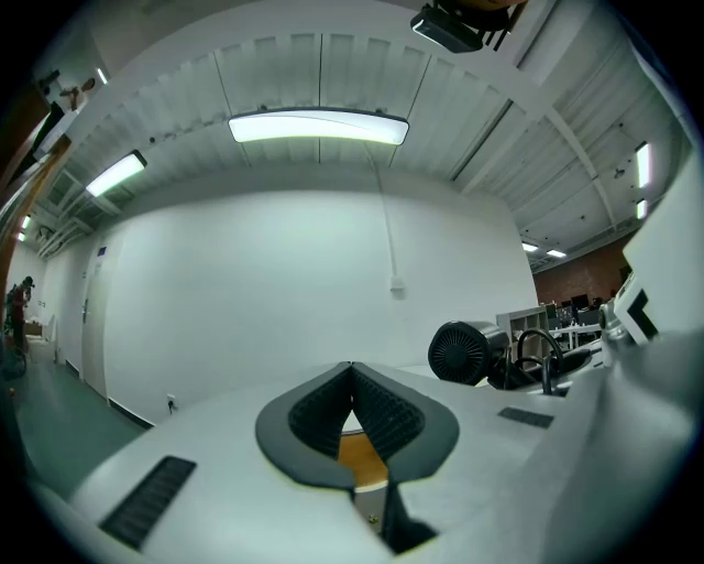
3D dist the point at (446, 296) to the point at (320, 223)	3.8 ft
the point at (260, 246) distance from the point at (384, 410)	4.3 ft
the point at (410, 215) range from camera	4.6 ft
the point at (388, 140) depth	3.1 ft
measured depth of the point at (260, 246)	3.7 ft
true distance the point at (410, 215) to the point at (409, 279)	2.0 ft
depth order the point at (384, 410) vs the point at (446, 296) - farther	the point at (446, 296)
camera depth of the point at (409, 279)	4.0 ft
